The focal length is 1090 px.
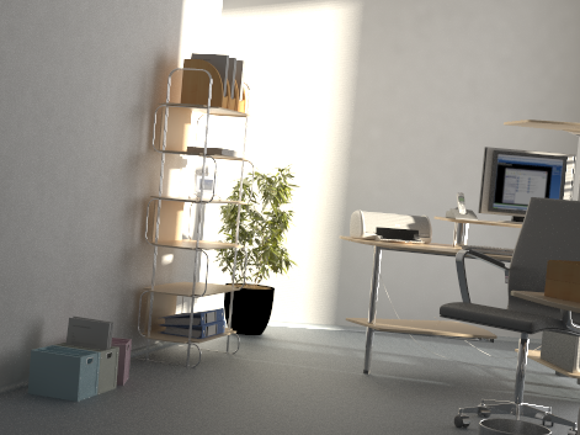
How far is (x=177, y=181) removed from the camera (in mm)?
6338

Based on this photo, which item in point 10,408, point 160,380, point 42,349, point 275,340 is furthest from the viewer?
point 275,340

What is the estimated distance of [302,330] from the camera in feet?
24.7

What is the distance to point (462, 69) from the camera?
7.82 metres

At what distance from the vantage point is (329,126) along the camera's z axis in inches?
303

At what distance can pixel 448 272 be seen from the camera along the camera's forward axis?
25.8 feet

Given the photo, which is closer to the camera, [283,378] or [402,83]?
[283,378]

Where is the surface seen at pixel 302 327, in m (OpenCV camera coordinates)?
(0.09, 0.77, 7.69)

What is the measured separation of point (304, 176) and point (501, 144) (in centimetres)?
145

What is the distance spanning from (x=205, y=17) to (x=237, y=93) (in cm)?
66

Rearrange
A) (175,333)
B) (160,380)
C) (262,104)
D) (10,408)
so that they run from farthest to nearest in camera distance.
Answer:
(262,104)
(175,333)
(160,380)
(10,408)

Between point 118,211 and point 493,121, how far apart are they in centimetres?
329

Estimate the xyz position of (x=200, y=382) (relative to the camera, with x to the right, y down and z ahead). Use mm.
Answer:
(-443, 813, 5351)

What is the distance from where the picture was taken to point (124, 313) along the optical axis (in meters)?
5.83

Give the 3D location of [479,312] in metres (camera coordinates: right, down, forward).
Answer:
(0.81, 0.41, 4.71)

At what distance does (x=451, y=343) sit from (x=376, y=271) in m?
1.79

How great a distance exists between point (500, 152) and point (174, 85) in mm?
1880

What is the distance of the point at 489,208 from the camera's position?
6.22m

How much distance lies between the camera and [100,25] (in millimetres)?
5282

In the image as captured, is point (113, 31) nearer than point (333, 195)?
Yes

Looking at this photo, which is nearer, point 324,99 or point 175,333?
point 175,333

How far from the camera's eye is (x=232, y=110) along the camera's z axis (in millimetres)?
5901

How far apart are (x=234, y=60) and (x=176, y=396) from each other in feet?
6.59
